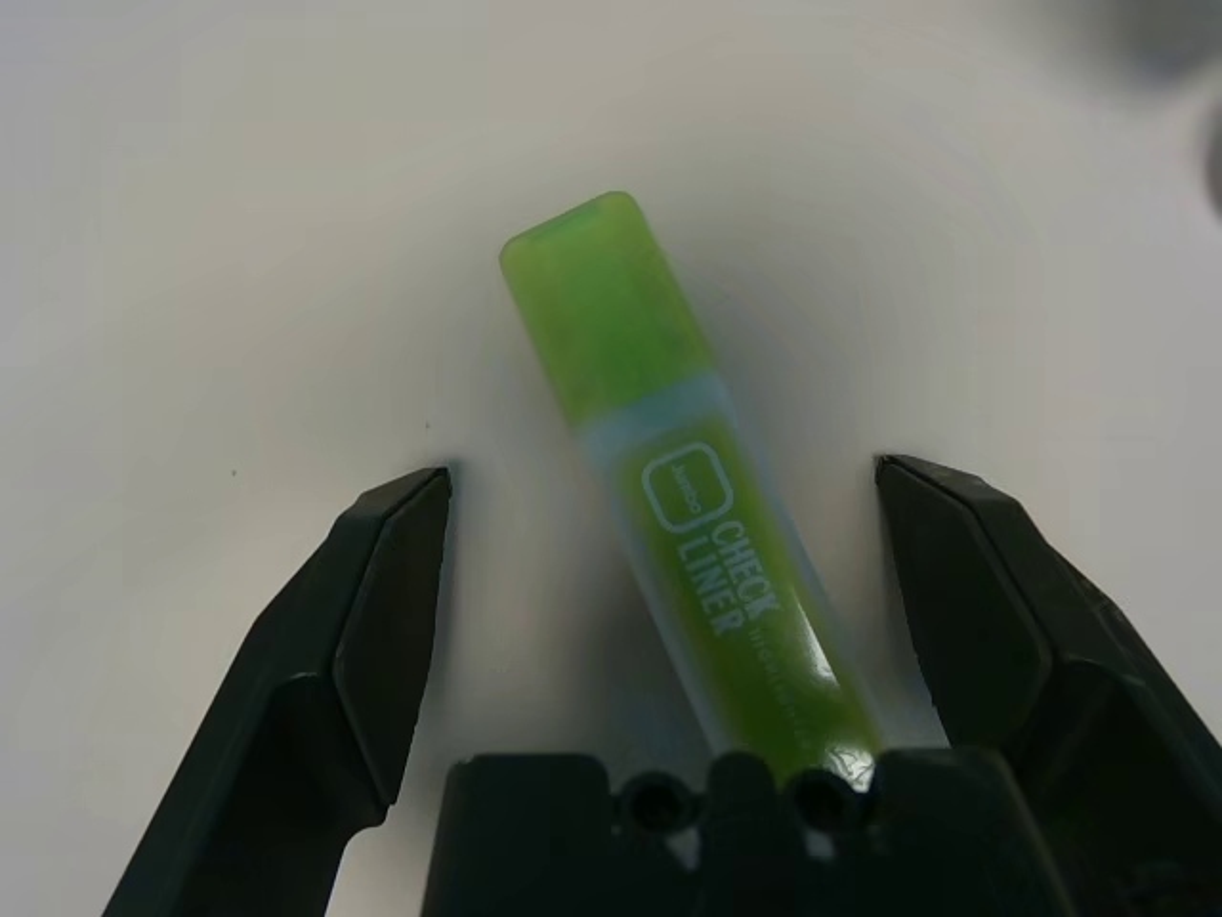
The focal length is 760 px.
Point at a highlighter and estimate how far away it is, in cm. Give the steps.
Location: (736, 600)
Edges: (620, 542), (766, 476)
Apparent size = sqrt((766 - 620)^2 + (542 - 476)^2) = 160 px
Physical size: about 2.5 cm
Distance = focal length * physical size / apparent size = 760 * 2.5 / 160 = 11.9 cm
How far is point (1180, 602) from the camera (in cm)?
11.0
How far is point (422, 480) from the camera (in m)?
0.12
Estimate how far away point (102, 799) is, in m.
0.13
